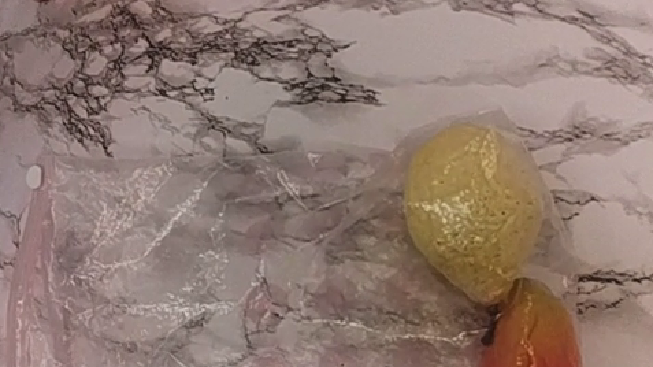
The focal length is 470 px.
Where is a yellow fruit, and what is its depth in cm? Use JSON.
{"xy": [472, 186], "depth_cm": 20.4}
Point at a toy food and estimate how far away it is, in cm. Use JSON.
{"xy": [530, 364], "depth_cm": 19.2}
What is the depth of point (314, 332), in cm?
25.9
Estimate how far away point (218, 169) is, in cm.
30.4
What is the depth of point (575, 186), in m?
0.27
